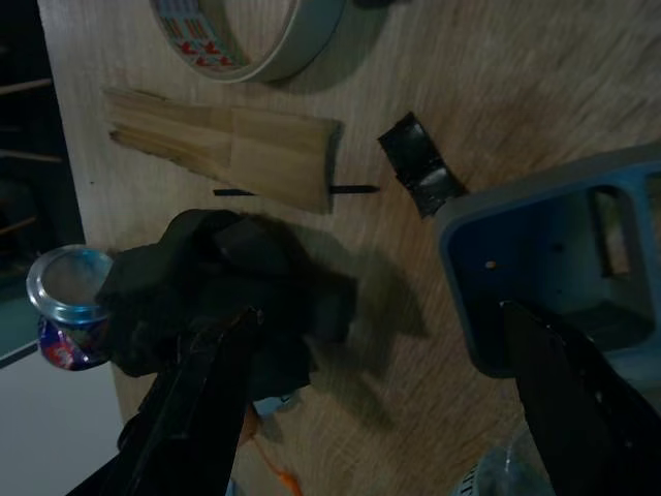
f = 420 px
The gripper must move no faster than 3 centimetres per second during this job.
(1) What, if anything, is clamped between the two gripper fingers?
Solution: Nothing; the gap is empty.
(2) From this vantage point, how far off is the drink can at column 67, row 304, in cm?
Solution: 29.6 cm
(3) If you measured straight from the drink can at column 67, row 304 to the wooden strip at column 226, row 155 with a ruler, what would you get, in cm?
Solution: 18.1 cm
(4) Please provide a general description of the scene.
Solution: The photo shows a dimly lit wood-grain tabletop with several items scattered across it. Among them are a roll of tape, a flat brown piece with a thin black rod, a bluish-grey open container, a metal can and a bulky dark object. Dark gripper fingers extend into view from the bottom edge.
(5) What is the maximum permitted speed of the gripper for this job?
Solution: 3 centimetres per second
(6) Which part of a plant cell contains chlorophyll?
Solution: Chlorophyll is contained in the chloroplasts.
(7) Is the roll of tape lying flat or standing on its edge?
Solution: The roll of tape is lying flat on the table.
